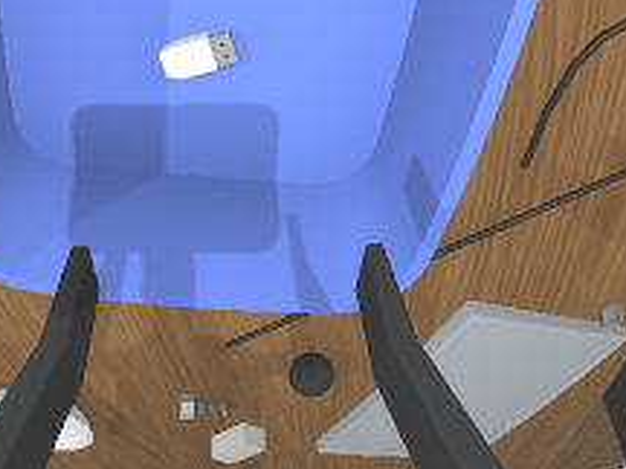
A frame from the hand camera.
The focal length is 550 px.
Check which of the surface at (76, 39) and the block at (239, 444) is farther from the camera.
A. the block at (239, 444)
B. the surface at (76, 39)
A
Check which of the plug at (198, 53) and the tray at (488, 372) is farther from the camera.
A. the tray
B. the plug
A
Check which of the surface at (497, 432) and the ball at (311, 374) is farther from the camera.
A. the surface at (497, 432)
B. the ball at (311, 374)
A
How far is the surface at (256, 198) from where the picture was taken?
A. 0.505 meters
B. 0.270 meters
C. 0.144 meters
B
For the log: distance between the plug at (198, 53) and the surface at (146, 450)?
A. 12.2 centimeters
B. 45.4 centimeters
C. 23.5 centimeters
B
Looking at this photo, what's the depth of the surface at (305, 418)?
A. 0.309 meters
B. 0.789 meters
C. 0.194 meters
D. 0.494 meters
D
